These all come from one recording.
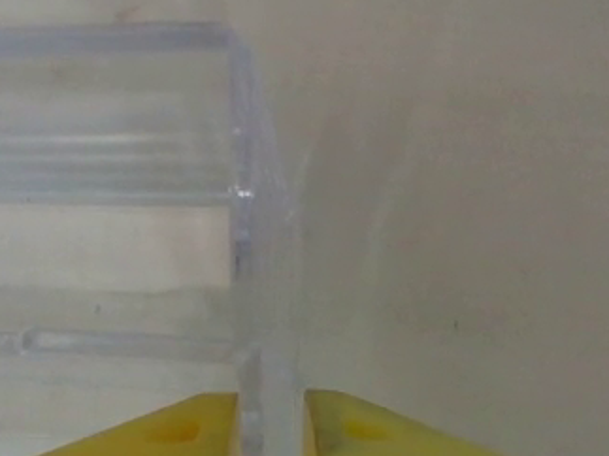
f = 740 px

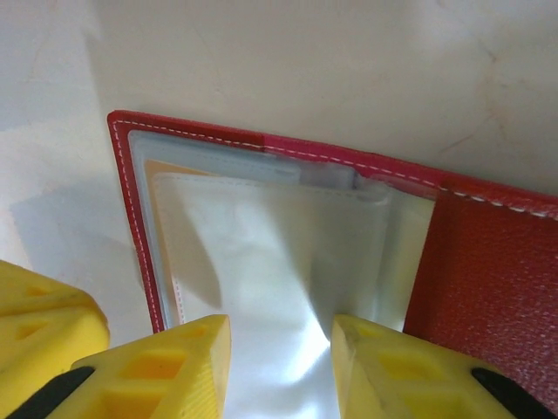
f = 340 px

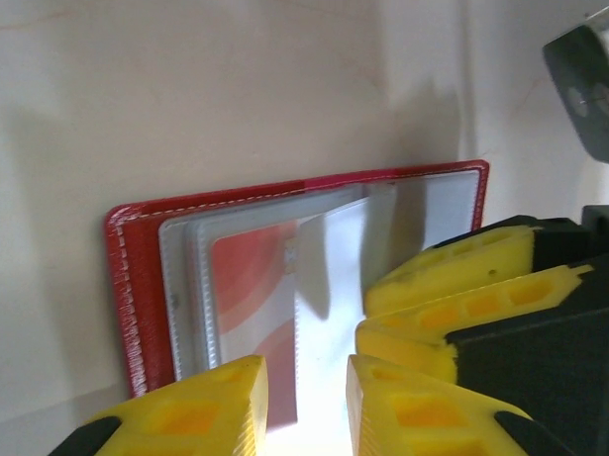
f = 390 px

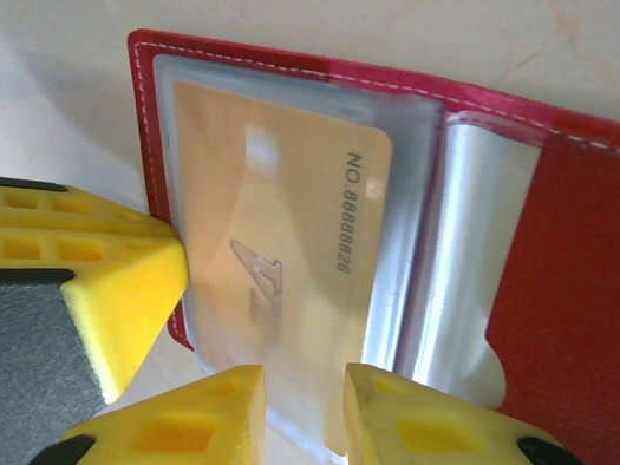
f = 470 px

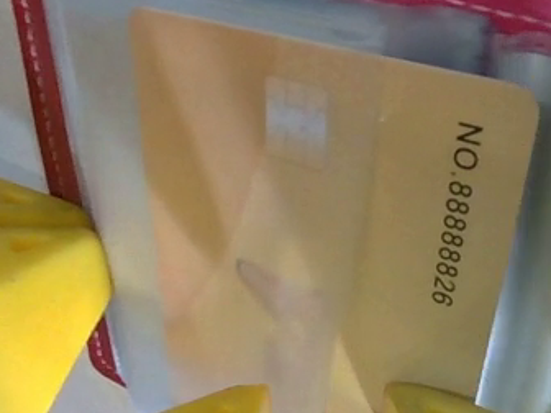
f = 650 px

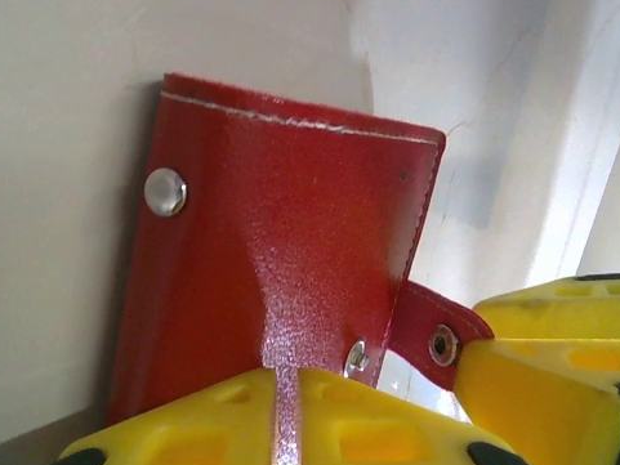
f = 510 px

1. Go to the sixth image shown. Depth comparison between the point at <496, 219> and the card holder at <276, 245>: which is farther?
point at <496, 219>
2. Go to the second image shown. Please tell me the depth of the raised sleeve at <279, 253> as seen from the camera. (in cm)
9.3
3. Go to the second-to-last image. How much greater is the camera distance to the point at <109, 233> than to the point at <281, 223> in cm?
2.8
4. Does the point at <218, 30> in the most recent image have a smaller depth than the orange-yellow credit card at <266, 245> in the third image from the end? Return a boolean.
true
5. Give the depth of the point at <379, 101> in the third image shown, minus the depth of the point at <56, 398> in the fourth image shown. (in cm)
3.7
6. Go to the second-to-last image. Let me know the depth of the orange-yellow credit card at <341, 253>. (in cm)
9.1
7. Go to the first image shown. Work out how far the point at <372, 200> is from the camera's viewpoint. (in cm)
13.0
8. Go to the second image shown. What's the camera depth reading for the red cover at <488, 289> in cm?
6.8
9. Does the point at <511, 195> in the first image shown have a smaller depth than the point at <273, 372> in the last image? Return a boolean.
false
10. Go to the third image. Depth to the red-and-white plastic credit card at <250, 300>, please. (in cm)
10.8
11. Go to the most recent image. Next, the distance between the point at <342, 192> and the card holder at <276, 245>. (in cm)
1.8
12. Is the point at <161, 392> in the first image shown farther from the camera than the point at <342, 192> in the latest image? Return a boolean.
true
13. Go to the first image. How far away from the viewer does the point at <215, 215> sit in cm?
13.2
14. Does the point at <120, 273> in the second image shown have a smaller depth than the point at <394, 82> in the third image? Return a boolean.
false
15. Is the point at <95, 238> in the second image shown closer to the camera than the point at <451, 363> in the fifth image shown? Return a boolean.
false
